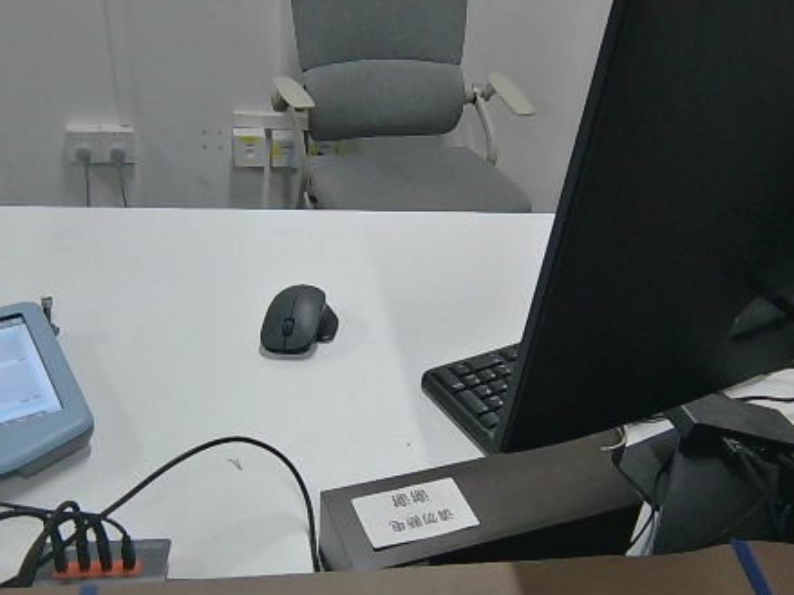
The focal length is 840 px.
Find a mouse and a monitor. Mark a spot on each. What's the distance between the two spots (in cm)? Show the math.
Mouse: at (299, 317), depth ≈ 84.8 cm
Monitor: at (773, 190), depth ≈ 49.8 cm
Offset in the image plane ≈ 33.2 cm
Depth offset = 84.8 - 49.8 = 35.0 cm
Total distance = √(offset in the image plane² + depth offset²) = √(33.2² + 35.0²) = 48.2 cm
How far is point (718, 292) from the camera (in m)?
0.54
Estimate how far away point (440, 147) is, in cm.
212.6
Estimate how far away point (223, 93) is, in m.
2.21
